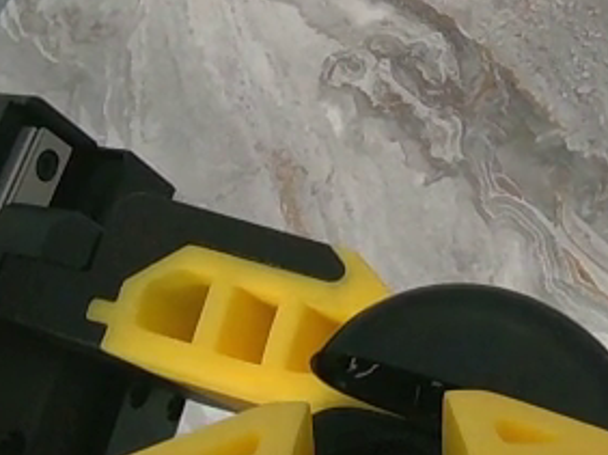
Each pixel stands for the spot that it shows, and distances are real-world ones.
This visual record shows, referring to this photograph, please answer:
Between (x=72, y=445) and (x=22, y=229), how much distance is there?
1.68 inches

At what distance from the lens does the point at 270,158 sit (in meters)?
0.46

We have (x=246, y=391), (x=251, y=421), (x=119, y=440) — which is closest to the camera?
(x=251, y=421)

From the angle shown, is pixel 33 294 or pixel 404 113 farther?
pixel 404 113

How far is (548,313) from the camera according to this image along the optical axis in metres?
0.11

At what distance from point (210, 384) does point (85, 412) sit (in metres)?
0.04

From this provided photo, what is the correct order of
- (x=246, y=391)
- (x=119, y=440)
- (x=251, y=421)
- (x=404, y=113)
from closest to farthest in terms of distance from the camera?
(x=251, y=421)
(x=246, y=391)
(x=119, y=440)
(x=404, y=113)

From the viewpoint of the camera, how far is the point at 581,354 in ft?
0.35

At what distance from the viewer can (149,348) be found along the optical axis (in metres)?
0.13

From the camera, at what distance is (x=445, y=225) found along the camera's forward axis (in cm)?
39.5

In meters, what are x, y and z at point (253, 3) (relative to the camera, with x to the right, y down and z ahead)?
(-0.030, -0.136, 0.500)

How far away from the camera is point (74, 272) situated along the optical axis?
137 millimetres

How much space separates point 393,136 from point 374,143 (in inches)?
0.44

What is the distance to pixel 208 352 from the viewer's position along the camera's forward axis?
0.432 feet

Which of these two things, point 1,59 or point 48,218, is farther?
point 1,59

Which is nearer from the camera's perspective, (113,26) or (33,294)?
(33,294)

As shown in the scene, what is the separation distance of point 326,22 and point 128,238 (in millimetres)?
350

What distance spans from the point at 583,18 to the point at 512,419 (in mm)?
336

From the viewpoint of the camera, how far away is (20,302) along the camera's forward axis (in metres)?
0.14

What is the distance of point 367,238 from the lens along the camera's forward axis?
416 mm

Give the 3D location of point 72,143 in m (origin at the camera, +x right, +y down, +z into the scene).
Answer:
(-0.045, -0.017, 0.166)

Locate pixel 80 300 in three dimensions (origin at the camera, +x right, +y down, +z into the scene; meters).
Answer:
(-0.034, 0.011, 0.136)

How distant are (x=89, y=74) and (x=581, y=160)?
342 mm
